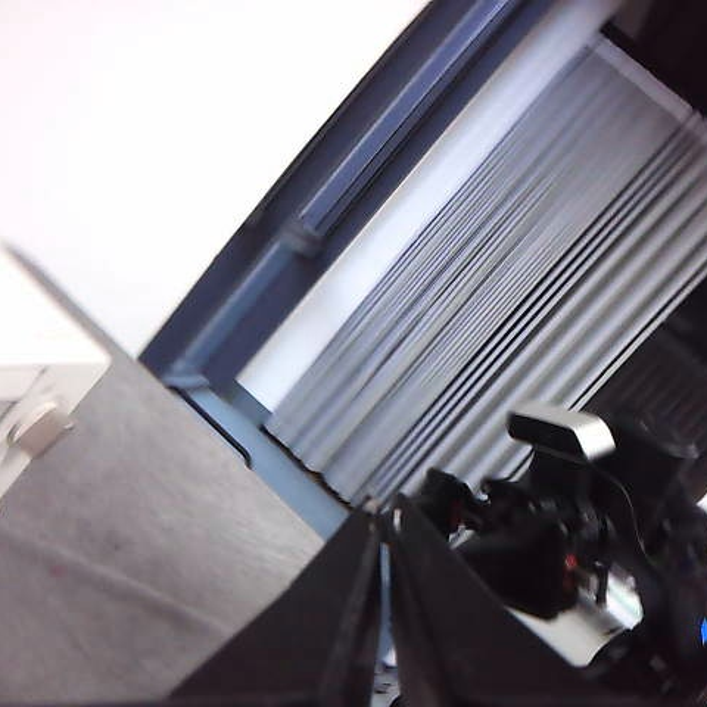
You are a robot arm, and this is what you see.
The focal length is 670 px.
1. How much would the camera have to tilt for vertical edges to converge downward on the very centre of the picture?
Roughly 82 degrees.
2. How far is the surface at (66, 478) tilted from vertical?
Roughly 90 degrees.
